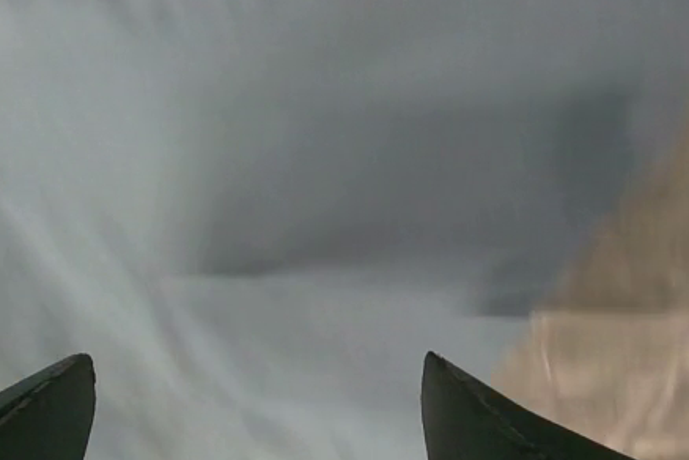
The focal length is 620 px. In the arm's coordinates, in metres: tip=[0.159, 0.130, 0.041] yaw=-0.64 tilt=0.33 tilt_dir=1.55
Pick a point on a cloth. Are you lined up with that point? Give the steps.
Cloth: pixel (252, 163)
Going straight down, the gripper lands at: (280, 298)
Offset right in the image: about -0.007 m
Offset up in the image: about 0.041 m
Image right, in the arm's axes = (cos(yaw), sin(yaw)) = (cos(-0.64), sin(-0.64)) = (0.802, -0.597)
Image up, in the arm's axes = (-sin(yaw), cos(yaw)) = (0.597, 0.802)
Move = offset right * image right + offset up * image up = -0.007 * (0.802, -0.597) + 0.041 * (0.597, 0.802) = (0.019, 0.037) m
New position = tip + move = (0.159, 0.130) + (0.019, 0.037) = (0.178, 0.167) m
Distance to move = sqrt(0.019^2 + 0.037^2) = 0.042 m
Lined up (within 0.02 m)? 0.042 >= 0.02, so no
